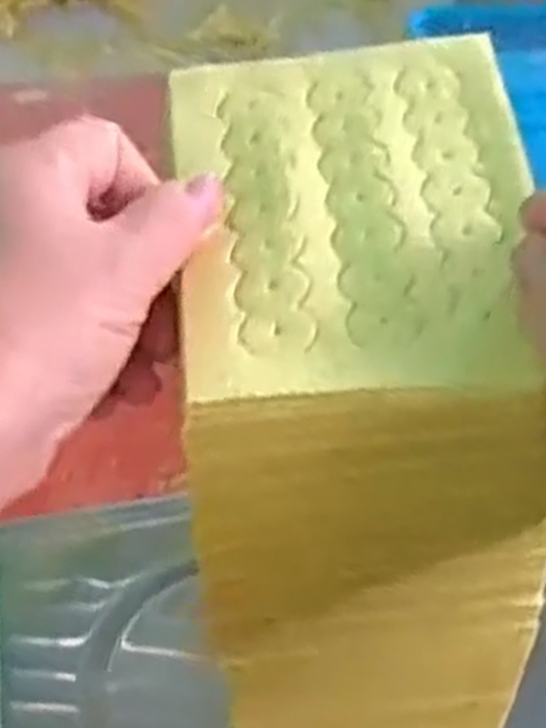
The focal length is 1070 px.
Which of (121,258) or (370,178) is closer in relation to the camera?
(121,258)

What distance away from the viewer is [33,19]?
2.770 m

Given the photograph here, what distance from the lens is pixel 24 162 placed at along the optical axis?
0.313 metres

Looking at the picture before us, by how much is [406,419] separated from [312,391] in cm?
2.9

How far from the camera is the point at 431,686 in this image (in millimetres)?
397

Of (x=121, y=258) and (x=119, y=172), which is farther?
(x=119, y=172)

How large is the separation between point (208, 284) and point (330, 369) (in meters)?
0.053

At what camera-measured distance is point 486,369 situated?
30.1 cm

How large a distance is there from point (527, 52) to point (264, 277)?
586 millimetres

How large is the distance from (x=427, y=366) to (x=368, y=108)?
117 mm

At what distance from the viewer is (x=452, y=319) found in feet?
1.027

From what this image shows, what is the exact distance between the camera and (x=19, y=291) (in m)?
0.283

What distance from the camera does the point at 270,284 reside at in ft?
1.069

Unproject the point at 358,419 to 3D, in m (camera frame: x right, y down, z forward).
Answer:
(0.025, 0.016, 0.302)

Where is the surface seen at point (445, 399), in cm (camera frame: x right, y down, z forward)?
(4.9, 1.0, 29.9)

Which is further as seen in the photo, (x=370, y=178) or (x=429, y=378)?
(x=370, y=178)

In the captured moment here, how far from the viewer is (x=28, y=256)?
0.288 metres

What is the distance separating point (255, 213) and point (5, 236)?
8.9cm

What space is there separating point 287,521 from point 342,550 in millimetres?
25

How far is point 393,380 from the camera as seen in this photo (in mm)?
298

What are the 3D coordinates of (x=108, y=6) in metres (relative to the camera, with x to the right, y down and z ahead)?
(-0.403, -0.879, 2.838)
